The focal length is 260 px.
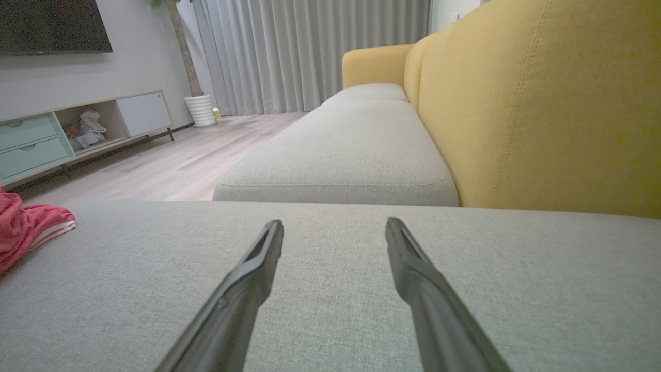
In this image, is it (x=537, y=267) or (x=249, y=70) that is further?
(x=249, y=70)

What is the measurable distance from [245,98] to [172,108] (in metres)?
1.050

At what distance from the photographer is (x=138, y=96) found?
220.6 cm

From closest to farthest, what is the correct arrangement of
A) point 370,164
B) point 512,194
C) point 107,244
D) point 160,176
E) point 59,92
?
point 107,244 → point 512,194 → point 370,164 → point 160,176 → point 59,92

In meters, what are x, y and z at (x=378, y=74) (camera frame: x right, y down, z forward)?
(0.462, -1.295, 2.476)

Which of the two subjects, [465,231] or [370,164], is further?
[370,164]

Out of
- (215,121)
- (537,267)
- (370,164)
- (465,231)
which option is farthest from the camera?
(215,121)

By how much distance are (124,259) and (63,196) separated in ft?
6.375

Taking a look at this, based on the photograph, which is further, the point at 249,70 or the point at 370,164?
the point at 249,70

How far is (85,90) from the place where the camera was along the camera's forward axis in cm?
209.3

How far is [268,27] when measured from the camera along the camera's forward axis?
10.600ft

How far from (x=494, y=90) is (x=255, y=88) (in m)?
3.814

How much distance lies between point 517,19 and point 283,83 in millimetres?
3606

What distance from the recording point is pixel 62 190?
163.3cm

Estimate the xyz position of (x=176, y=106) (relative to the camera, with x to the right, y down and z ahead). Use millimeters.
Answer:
(-1876, -1226, 3052)

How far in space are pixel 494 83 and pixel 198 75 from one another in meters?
3.931

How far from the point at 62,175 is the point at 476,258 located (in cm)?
288.7

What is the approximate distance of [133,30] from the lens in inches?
97.05

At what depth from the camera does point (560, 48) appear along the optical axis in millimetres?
312

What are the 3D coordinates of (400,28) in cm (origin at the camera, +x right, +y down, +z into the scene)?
(83.9, -214.9, 300.8)

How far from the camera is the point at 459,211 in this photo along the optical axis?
33.9 cm

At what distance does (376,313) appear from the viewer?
188mm

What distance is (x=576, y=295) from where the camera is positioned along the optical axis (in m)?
0.189
